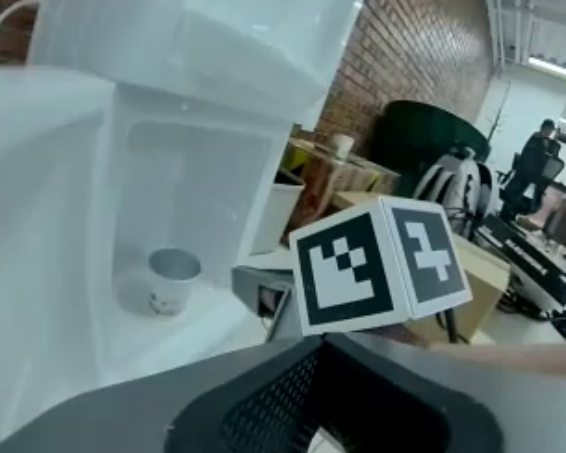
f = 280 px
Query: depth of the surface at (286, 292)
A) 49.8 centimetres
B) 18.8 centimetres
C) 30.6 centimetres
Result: B
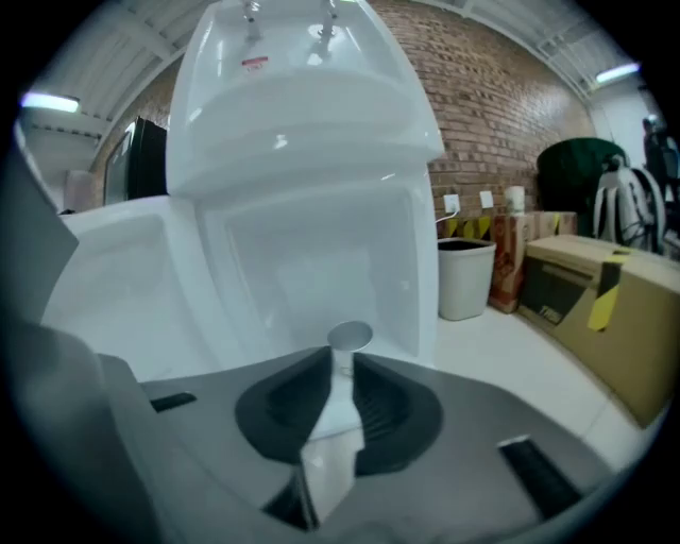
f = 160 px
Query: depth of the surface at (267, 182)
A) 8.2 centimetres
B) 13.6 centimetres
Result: B
